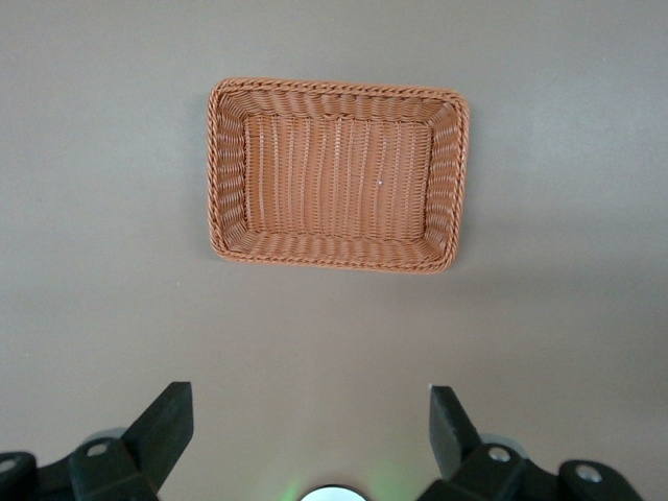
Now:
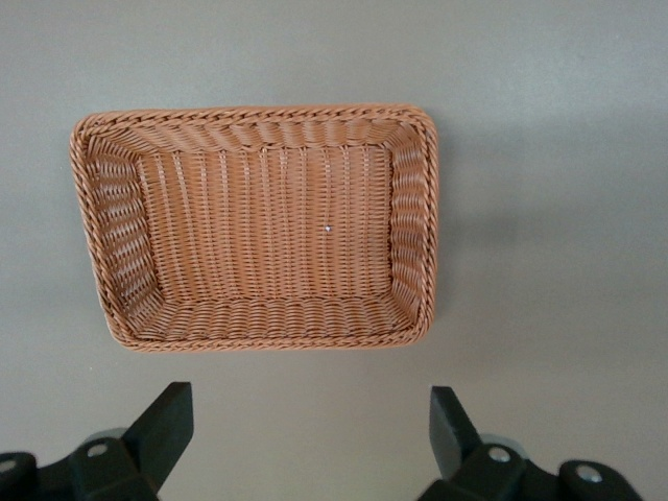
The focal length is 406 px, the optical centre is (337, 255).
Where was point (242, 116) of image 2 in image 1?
[332, 88]
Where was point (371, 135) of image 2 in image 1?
[420, 113]
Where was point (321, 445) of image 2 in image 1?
[354, 366]
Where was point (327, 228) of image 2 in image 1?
[379, 182]
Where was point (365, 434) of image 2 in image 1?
[391, 360]
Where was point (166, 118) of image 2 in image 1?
[279, 85]
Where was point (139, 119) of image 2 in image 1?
[260, 84]
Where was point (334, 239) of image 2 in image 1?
[383, 192]
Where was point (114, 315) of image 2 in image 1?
[216, 229]
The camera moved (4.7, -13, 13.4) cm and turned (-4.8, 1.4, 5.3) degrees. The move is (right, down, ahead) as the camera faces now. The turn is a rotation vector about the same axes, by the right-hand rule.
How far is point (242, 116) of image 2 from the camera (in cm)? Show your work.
Same point in image 1: (332, 88)
Lens distortion: small
With the camera's turn undone = (332, 88) rotated by (4.8, -1.4, -5.3) degrees = (304, 48)
Parallax in y = 48 - 116 = -68 px
Pixels from centre = 48 - 255 = -207 px
Depth = (focal length × move down - pixels from centre × move ahead) / parallax = (406 × (-13) - (-207) × 13.4) / (-68) = (-5278 - (-2773.8)) / (-68) = -2504.2 / (-68) = 36.8 cm
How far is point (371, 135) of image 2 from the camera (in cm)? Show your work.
Same point in image 1: (420, 113)
Lens distortion: small
With the camera's turn undone = (420, 113) rotated by (4.8, -1.4, -5.3) degrees = (397, 67)
Parallax in y = 67 - 135 = -68 px
Pixels from centre = 67 - 255 = -188 px
Depth = (focal length × move down - pixels from centre × move ahead) / parallax = (406 × (-13) - (-188) × 13.4) / (-68) = (-5278 - (-2519.2)) / (-68) = -2758.8 / (-68) = 40.6 cm
